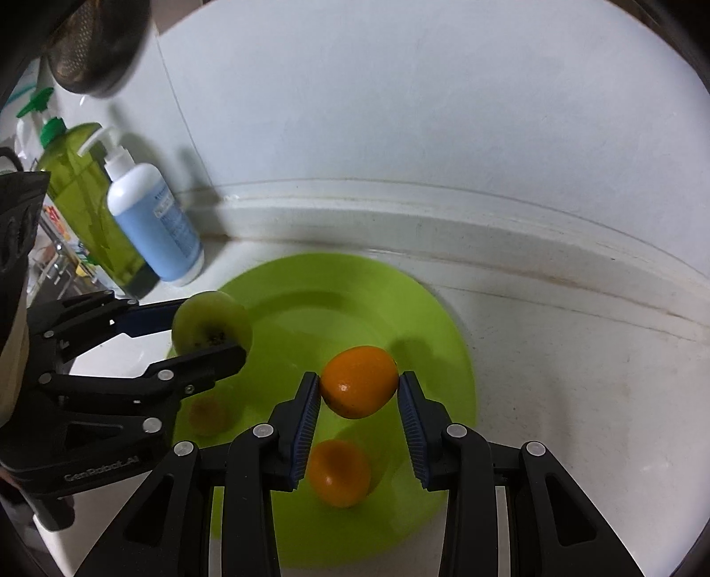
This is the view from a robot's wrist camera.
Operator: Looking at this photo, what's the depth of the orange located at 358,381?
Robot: 10.8 centimeters
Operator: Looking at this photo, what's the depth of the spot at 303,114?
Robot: 16.4 centimeters
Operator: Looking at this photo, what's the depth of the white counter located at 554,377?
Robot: 15.5 centimeters
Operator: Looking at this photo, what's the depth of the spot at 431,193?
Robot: 19.3 centimeters
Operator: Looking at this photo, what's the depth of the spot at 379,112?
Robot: 15.2 centimeters
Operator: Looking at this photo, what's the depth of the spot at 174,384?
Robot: 9.0 centimeters
